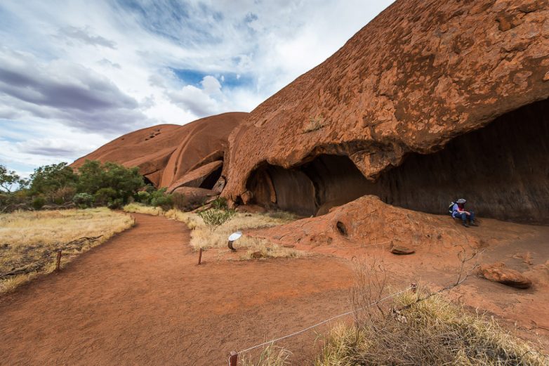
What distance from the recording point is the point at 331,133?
372 inches

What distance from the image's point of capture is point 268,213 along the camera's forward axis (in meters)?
15.4

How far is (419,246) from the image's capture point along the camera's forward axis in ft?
20.6

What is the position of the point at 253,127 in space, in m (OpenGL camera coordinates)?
(-1.45, 3.88, -17.81)

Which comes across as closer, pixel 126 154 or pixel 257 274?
pixel 257 274

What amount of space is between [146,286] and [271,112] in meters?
14.1

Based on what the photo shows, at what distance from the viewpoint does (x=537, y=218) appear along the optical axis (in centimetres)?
665

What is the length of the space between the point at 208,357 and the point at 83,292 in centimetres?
314

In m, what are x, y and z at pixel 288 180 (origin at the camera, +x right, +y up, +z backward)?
(0.85, 0.17, -14.97)

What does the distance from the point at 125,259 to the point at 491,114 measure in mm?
9195

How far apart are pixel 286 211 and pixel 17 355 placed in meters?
13.4

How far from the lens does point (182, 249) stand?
754 cm

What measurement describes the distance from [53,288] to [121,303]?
1714 mm

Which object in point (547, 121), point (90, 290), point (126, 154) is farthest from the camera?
point (126, 154)

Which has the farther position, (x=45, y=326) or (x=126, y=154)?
(x=126, y=154)

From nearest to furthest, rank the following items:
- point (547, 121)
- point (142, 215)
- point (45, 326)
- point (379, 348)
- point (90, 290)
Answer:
point (379, 348), point (45, 326), point (90, 290), point (547, 121), point (142, 215)

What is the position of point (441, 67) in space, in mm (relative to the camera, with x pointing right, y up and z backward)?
(4283, 2958, -6535)

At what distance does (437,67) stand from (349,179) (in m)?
5.65

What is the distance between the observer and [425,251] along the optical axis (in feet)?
20.0

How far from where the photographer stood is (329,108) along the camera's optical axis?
10109 mm

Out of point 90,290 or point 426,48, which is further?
point 426,48

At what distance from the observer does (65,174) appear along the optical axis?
26.2m

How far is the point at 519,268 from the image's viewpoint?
4.70 m
